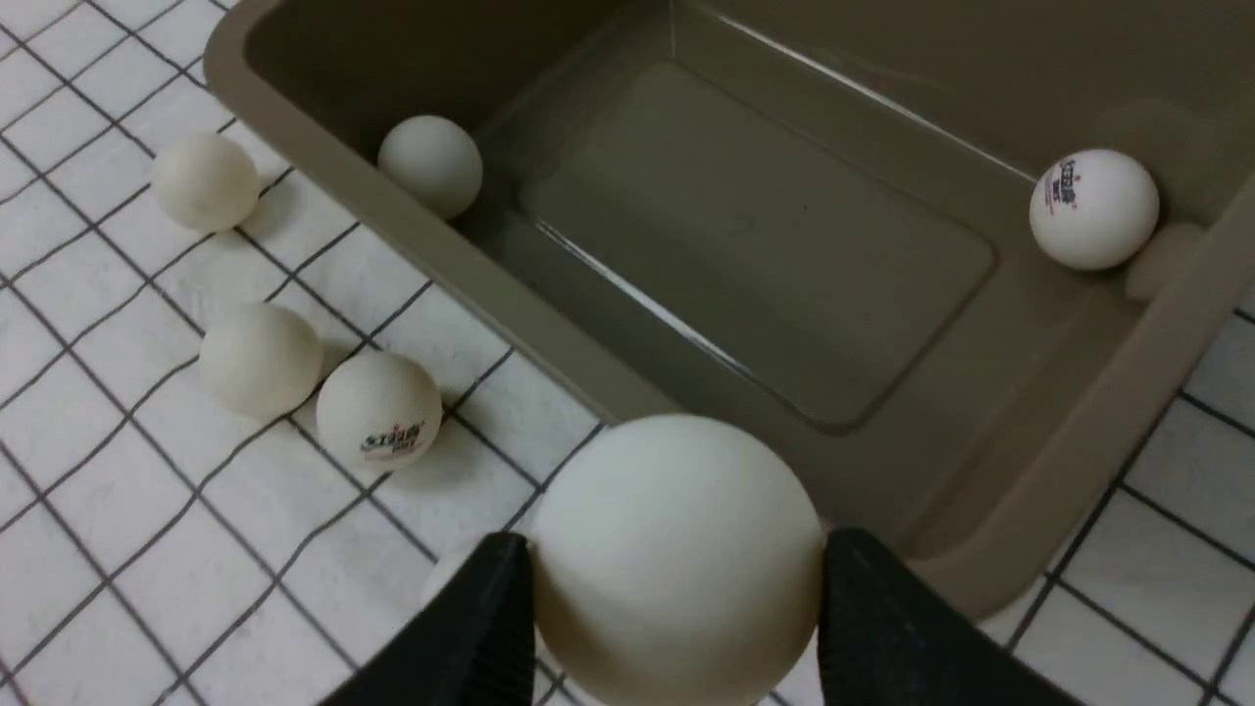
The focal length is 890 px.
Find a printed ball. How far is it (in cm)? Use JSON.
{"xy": [376, 413], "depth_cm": 28.9}
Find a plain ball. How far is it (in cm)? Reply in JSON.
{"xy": [428, 153], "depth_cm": 33.9}
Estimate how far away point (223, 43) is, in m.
0.30
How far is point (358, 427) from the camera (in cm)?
29.0
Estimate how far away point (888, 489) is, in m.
0.29
